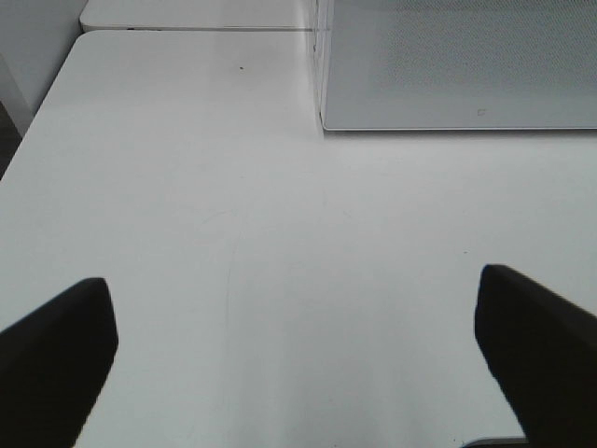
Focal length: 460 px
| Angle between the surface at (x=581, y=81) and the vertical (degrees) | 2° |
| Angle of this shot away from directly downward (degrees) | 40° |
